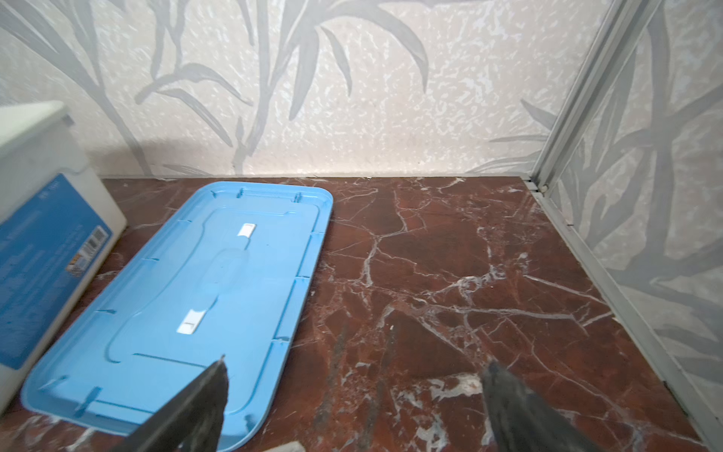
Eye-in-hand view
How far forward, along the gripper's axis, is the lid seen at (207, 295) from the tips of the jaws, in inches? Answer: 7.3 inches
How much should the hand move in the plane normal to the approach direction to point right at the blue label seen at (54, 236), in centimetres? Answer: left: 34.2 centimetres, then down: 5.3 centimetres
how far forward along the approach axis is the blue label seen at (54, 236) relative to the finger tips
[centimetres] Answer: 20.1 centimetres
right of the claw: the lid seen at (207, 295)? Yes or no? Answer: no
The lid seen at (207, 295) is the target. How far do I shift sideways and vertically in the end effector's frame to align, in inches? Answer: left: 6.9 inches, then down: 4.9 inches
